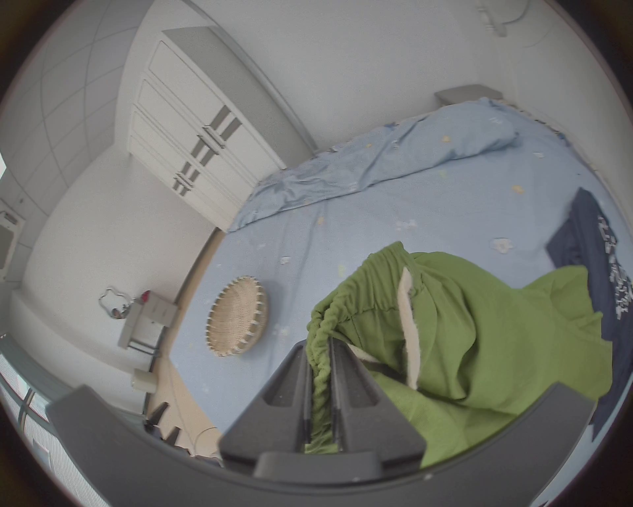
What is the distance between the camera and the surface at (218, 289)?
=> 77.9 cm.
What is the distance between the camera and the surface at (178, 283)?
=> 244.1 cm.
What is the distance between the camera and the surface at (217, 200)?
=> 170.8 cm.
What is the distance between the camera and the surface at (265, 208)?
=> 90.4 cm.
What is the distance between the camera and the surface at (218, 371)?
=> 46.4 cm.
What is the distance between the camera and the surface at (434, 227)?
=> 34.8 cm.
